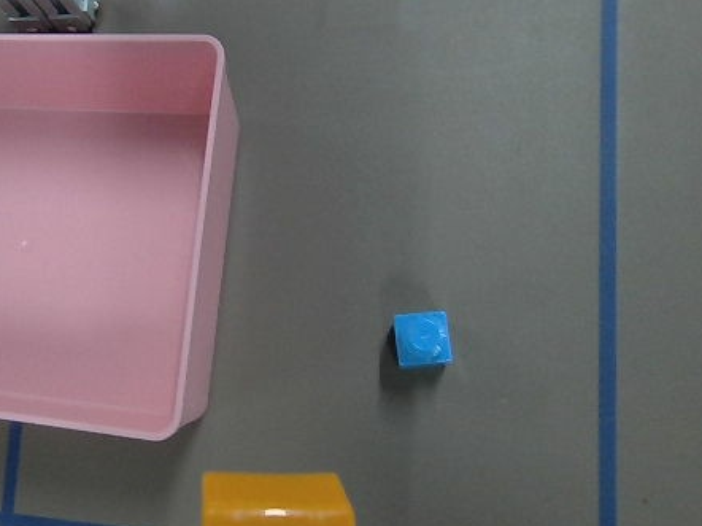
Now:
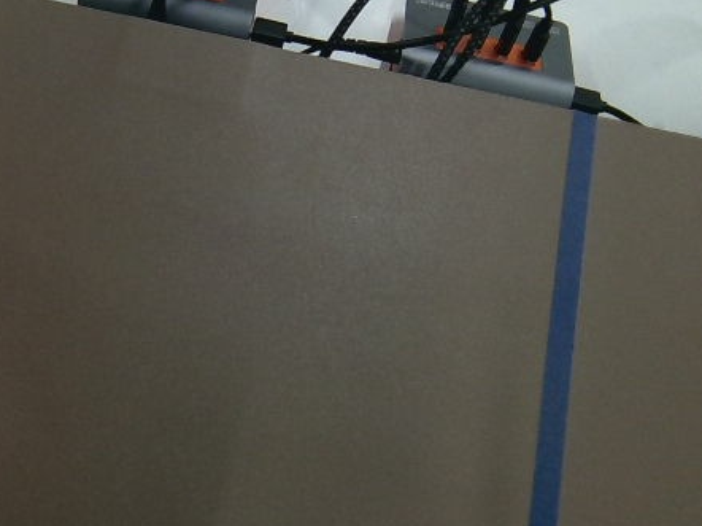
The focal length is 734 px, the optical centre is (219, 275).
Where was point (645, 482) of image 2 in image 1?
[667, 180]
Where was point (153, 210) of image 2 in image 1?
[362, 93]
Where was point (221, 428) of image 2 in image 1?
[420, 195]
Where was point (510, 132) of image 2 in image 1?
[563, 2]
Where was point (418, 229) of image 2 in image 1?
[514, 70]
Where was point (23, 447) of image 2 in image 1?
[321, 222]
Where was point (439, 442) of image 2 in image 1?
[542, 181]
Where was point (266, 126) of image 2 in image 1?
[416, 33]
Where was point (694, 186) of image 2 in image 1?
[687, 6]
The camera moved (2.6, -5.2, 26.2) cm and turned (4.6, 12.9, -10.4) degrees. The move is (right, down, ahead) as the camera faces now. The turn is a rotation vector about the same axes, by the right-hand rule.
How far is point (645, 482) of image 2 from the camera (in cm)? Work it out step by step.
Same point in image 1: (667, 180)
Lens distortion: small
Without the rotation = (667, 180) rotated by (-4.6, -12.9, 10.4) degrees = (468, 306)
Parallax in x = 468 - 645 = -177 px
Pixels from centre = 468 - 219 = 249 px
Depth = (focal length * move right - pixels from centre * move ahead) / parallax = (734 * 2.6 - 249 * 26.2) / (-177) = (1908.4 - 6523.8) / (-177) = -4615.4 / (-177) = 26.1 cm
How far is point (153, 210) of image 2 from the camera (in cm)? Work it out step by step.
Same point in image 1: (362, 93)
Lens distortion: small
Without the rotation = (362, 93) rotated by (-4.6, -12.9, 10.4) degrees = (219, 171)
Parallax in x = 219 - 153 = 66 px
Pixels from centre = 219 - 219 = 0 px
Depth = (focal length * move right - pixels from centre * move ahead) / parallax = (734 * 2.6 - 0 * 26.2) / 66 = (1908.4 - 0) / 66 = 1908.4 / 66 = 28.9 cm
